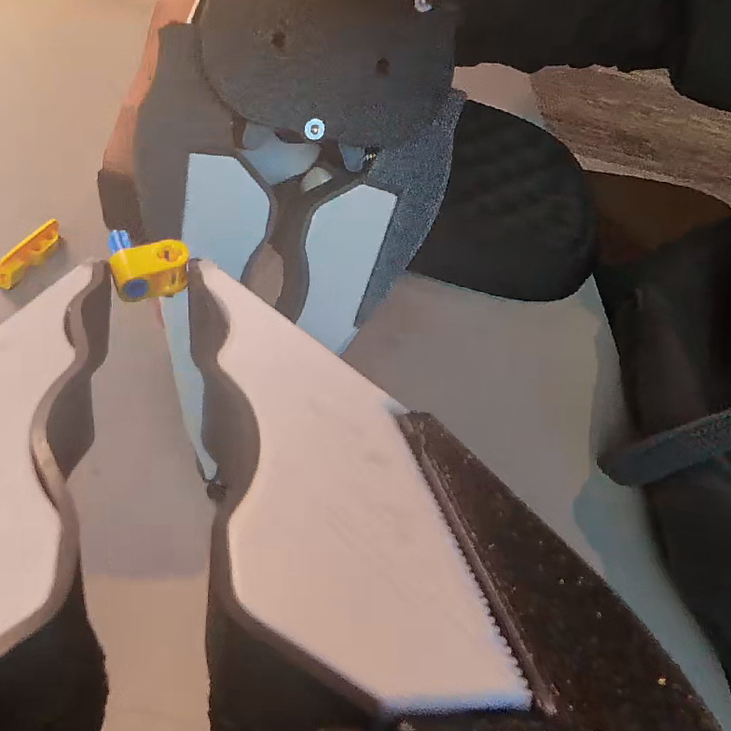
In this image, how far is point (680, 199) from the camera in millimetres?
582

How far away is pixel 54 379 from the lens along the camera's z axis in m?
0.09

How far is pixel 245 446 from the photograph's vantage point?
10.1 centimetres

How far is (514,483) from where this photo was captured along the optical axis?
0.961 feet

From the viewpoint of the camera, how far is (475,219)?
350 mm

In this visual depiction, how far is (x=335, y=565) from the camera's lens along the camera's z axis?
78 millimetres

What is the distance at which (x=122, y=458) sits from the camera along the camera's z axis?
23.5 cm

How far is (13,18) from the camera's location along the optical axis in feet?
1.18
